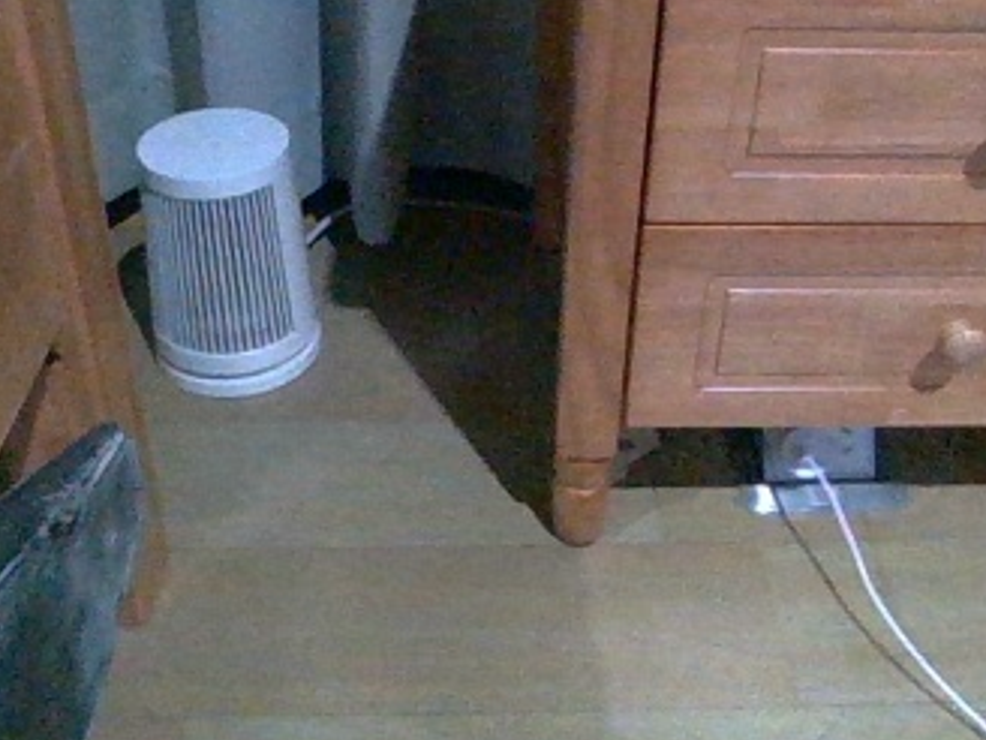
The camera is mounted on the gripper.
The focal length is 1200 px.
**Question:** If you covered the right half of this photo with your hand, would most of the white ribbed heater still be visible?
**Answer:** yes

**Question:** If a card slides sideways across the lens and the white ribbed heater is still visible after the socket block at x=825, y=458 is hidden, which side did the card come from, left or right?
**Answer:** right

